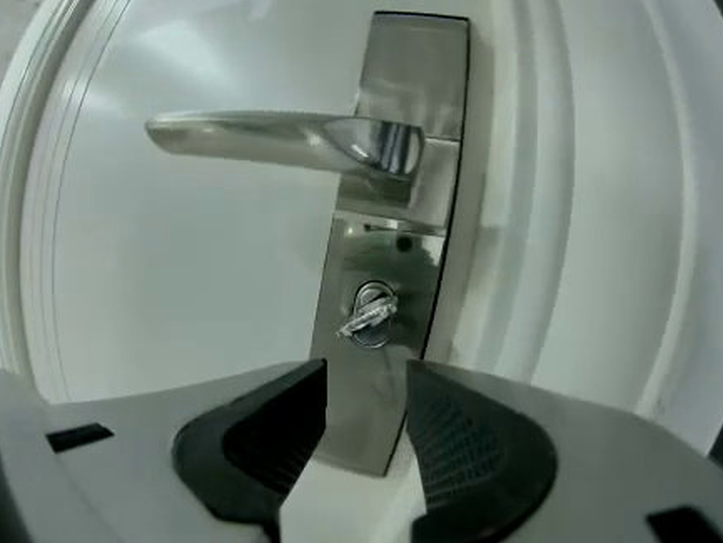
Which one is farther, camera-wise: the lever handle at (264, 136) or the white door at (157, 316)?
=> The white door.
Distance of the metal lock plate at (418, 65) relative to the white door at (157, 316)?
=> About 27.9 cm.
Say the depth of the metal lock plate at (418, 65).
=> About 13.9 cm.
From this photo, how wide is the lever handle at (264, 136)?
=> About 2.1 cm.
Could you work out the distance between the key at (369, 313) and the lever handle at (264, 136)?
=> About 10.3 cm.
